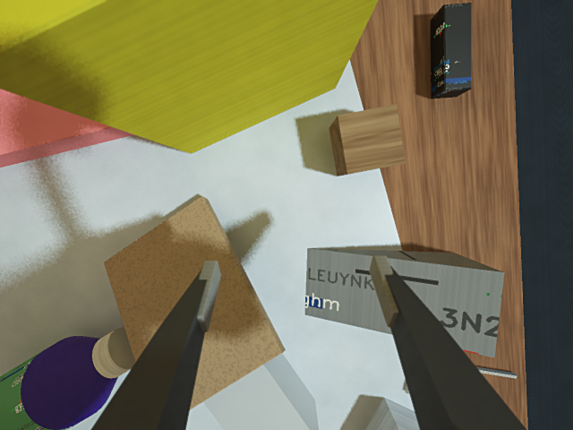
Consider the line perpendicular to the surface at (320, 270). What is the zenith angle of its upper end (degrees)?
Around 23 deg
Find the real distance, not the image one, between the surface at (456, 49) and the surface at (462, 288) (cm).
Around 16.0 centimeters
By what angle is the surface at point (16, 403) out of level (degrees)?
Around 21 deg
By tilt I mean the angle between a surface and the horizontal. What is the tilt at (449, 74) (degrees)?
Around 2 deg
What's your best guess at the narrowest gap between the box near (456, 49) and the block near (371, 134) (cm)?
Around 4.2 centimeters
